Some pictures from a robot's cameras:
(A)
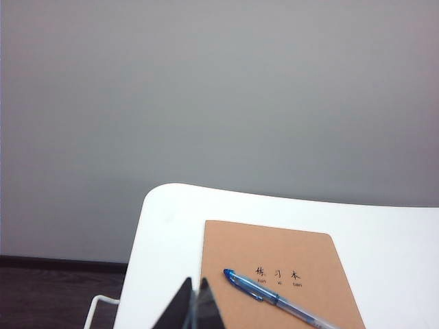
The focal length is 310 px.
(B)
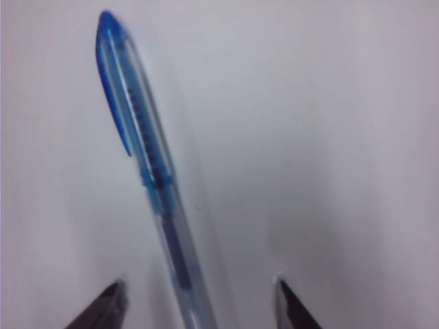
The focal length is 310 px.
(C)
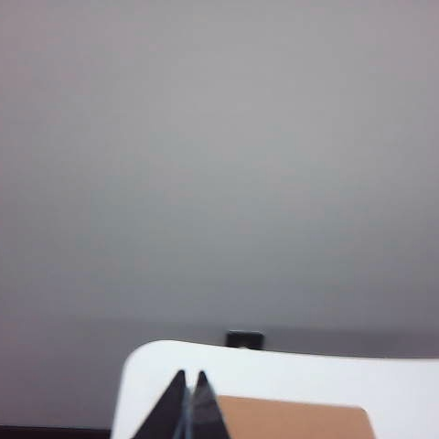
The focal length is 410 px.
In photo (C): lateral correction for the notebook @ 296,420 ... right
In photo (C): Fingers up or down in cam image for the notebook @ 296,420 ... down
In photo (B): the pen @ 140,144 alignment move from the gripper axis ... 2.6 centimetres to the left / 2.1 centimetres up
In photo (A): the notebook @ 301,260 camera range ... 39.8 centimetres
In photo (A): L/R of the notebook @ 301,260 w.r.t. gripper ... right
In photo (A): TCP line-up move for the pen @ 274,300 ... 6.1 centimetres to the right / 21.0 centimetres down
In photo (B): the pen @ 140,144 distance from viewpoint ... 12.8 centimetres
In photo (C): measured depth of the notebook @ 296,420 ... 44.0 centimetres
